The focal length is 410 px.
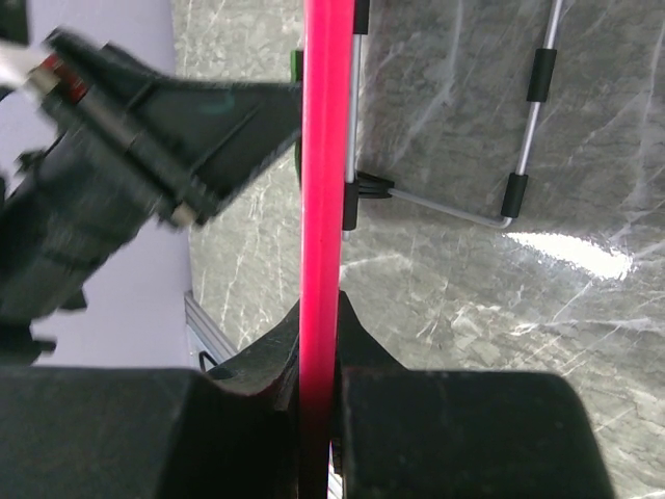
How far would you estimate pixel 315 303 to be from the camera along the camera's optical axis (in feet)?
0.254

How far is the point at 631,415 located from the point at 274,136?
0.815ft

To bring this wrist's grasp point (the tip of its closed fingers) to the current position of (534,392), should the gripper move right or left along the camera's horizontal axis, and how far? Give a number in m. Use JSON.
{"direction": "right", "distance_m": 0.021}

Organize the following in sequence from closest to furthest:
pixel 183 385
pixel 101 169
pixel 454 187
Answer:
pixel 183 385 → pixel 101 169 → pixel 454 187

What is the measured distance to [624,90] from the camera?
19.5 centimetres

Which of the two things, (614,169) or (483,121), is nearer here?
(614,169)

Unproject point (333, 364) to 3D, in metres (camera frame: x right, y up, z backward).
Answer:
(-0.001, -0.023, -0.080)

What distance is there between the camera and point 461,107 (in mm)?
263

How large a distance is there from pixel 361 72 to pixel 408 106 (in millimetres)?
56

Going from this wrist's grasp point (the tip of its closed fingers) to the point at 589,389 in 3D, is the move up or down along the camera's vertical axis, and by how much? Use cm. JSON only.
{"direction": "down", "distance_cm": 6.6}

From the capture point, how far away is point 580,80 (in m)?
0.209

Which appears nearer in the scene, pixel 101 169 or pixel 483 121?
pixel 101 169

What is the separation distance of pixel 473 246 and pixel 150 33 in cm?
55.6

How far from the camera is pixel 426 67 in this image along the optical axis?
27.5 centimetres

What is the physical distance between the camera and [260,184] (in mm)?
482

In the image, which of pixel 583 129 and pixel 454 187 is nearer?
pixel 583 129

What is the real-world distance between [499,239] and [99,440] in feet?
0.866

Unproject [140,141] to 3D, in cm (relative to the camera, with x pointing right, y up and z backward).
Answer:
(-9.0, 4.7, -18.2)

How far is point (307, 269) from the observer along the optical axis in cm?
7.7

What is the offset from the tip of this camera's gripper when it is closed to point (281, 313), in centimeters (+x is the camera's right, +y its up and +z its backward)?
(-7.0, -6.5, -36.7)

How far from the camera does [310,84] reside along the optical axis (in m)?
0.066

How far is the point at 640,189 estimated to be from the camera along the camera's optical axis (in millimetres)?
200

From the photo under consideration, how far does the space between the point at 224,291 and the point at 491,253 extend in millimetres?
473

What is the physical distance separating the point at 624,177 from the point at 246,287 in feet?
1.553

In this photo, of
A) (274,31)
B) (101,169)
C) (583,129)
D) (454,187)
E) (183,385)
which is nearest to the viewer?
(183,385)

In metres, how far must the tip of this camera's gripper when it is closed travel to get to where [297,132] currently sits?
0.098

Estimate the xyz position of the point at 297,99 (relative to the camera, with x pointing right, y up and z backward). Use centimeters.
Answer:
(-2.1, 7.4, -20.3)
